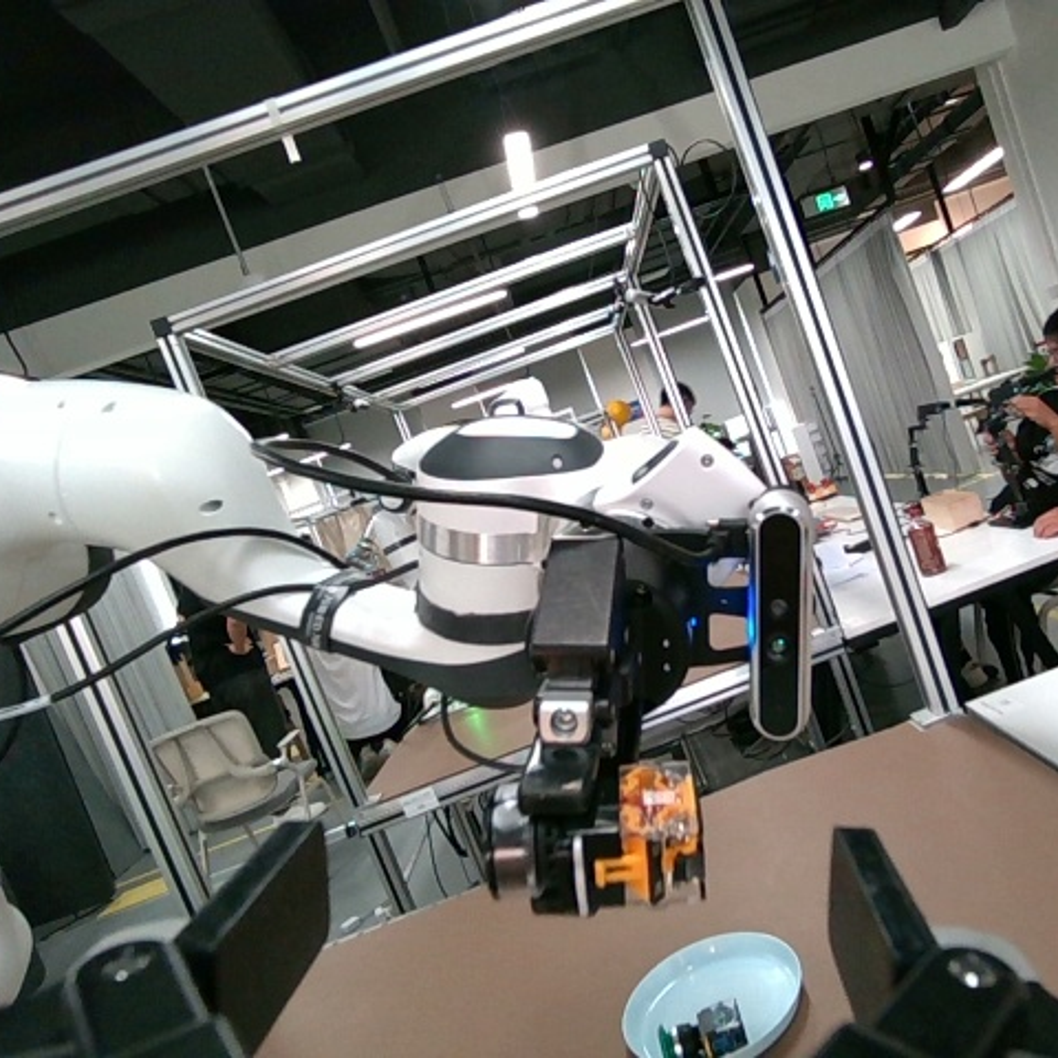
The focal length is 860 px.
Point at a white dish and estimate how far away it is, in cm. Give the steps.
Position in the image: (750, 968)
Edges: (631, 995), (799, 995)
Span in pixels = 799 - 631 = 168 px
Real span ≈ 17.3 cm
Depth = focal length · real span / span in pixels = 860 · 17.3 / 168 = 88.6 cm
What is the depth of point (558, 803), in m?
0.365
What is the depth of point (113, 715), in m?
1.239
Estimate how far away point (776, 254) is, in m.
1.279
